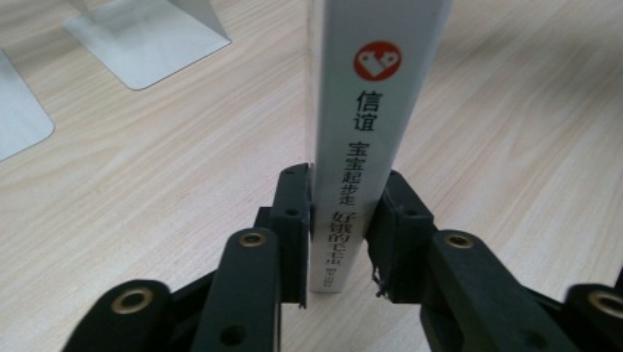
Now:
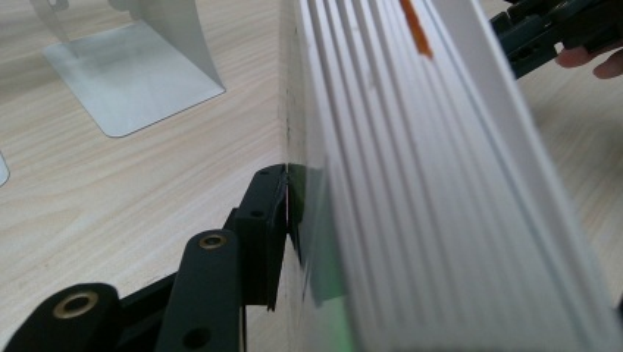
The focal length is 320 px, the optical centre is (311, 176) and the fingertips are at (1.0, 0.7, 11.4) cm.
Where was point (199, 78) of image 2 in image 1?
[205, 33]
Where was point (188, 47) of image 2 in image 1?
[193, 7]
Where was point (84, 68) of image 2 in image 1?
[102, 34]
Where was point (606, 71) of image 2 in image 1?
out of view
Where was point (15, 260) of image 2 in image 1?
[73, 189]
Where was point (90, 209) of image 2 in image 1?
[125, 147]
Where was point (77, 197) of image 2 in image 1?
[113, 139]
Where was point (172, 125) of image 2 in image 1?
[186, 75]
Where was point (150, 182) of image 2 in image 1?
[173, 122]
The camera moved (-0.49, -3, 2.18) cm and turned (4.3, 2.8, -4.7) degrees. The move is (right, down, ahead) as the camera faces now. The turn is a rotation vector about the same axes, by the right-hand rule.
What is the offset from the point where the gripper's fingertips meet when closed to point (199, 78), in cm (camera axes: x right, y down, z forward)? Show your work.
In image 1: (205, 33)
Lens distortion: small
With the camera's turn undone = (205, 33) rotated by (-4.3, -2.8, 4.7) degrees = (202, 50)
Shift in y = 50 - 78 = -28 px
Pixels from centre = 50 - 176 = -126 px
Depth = (focal length · move down - pixels from centre · move ahead) / shift = (320 · (-3) - (-126) · 2.18) / (-28) = (-960 - (-274.68)) / (-28) = -685.32 / (-28) = 24.5 cm
Right of the camera ≈ -8.7 cm
Down from the camera ≈ -7.6 cm
From the fingertips = (right, down, depth) - fingertips = (-8.7, -7.6, 24.5) - (1.0, 0.7, 11.4) = (-9.7, -8.3, 13.1) cm
Between the fingers? no
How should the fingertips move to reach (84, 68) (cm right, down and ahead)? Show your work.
In image 1: (102, 34)
Lens distortion: small
With the camera's turn undone = (102, 34) rotated by (-4.3, -2.8, 4.7) degrees = (98, 41)
Shift in y = 41 - 68 = -27 px
Pixels from centre = 41 - 176 = -135 px
Depth = (focal length · move down - pixels from centre · move ahead) / shift = (320 · (-3) - (-135) · 2.18) / (-27) = (-960 - (-294.3)) / (-27) = -665.7 / (-27) = 24.7 cm
Right of the camera ≈ -17.7 cm
Down from the camera ≈ -8.5 cm
From the fingertips = (right, down, depth) - fingertips = (-17.7, -8.5, 24.7) - (1.0, 0.7, 11.4) = (-18.7, -9.2, 13.3) cm
Between the fingers? no
